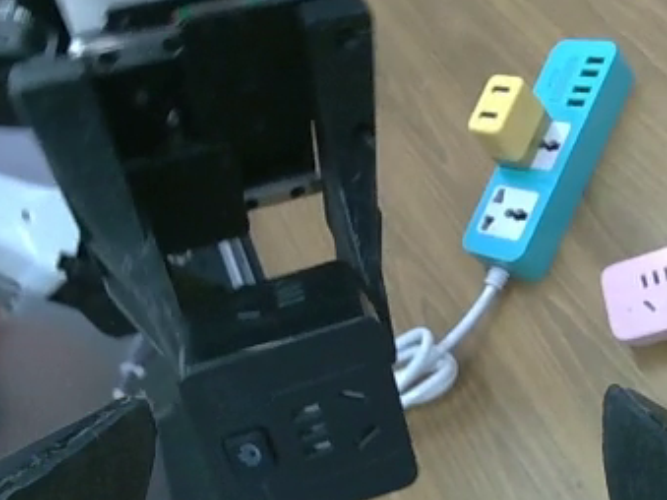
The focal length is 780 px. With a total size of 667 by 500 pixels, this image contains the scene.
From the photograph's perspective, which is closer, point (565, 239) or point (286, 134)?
point (286, 134)

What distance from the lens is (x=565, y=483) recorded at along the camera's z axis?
41.0cm

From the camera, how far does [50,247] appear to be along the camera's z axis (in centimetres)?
53.5

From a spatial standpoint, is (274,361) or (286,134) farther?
(286,134)

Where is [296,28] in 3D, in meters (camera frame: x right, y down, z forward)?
(-0.011, -0.070, 0.255)

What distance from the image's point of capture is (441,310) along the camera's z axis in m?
0.519

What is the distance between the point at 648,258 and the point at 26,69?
309mm

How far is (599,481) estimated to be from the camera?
0.399 meters

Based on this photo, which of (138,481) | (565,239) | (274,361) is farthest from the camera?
(565,239)

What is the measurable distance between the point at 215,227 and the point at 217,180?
0.081ft

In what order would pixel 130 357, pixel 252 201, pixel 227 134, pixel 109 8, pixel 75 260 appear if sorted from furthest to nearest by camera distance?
pixel 130 357
pixel 75 260
pixel 252 201
pixel 227 134
pixel 109 8

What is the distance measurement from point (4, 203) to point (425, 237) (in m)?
0.282

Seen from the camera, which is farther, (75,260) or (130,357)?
(130,357)

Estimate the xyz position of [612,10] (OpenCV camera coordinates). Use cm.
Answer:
(19.3, -16.5, 53.3)

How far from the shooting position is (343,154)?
265 millimetres

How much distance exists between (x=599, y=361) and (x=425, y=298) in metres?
0.139

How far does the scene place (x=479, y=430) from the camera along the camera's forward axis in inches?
18.11

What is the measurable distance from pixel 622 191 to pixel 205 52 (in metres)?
0.305

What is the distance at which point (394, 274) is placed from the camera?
0.561 metres

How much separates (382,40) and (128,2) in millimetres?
467

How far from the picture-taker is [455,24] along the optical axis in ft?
2.082

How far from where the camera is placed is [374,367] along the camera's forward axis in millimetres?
217

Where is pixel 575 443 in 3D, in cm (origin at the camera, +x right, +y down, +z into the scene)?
(13.5, 10.8, 41.6)
